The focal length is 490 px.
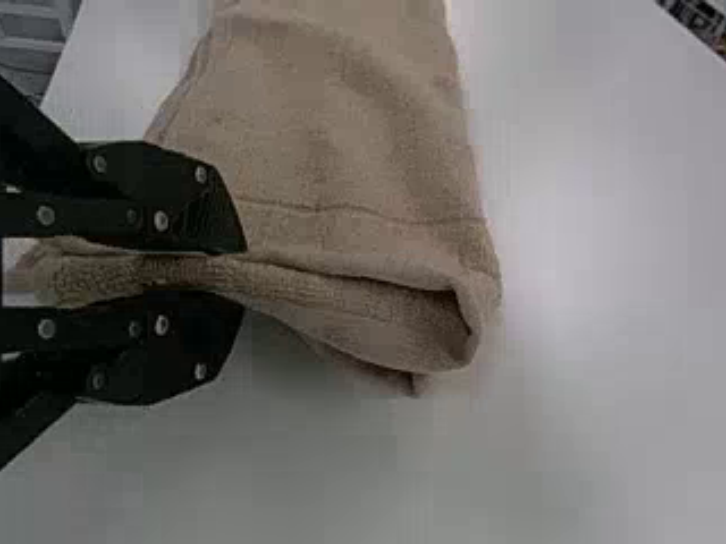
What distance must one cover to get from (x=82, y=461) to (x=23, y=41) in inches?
65.73

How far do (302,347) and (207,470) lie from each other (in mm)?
57

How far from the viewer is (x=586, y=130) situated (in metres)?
0.357

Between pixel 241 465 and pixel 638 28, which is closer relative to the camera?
pixel 241 465

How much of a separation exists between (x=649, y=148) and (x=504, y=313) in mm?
223

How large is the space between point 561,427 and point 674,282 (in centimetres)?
13.0

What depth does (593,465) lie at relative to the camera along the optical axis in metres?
0.190

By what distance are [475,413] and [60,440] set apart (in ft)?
0.491

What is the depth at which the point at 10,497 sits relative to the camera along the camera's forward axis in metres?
0.164

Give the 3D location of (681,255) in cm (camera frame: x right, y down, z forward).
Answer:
(19.4, -1.0, 28.1)

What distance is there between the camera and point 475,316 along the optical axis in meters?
0.210

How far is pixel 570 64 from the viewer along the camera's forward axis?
0.427m

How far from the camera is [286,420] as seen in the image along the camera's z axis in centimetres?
18.8

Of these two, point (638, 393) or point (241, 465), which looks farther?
point (638, 393)

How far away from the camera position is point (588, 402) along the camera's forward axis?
8.22 inches

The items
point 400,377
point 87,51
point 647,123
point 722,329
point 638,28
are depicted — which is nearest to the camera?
point 400,377

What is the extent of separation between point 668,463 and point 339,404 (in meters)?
0.140

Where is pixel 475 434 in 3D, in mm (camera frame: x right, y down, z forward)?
(45, 65, 194)

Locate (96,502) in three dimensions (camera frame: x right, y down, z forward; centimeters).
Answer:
(-8.4, 7.3, 16.5)

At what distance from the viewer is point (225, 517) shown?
165mm

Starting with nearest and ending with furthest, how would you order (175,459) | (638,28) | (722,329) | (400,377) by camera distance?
(175,459), (400,377), (722,329), (638,28)

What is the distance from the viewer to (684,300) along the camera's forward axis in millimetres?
257
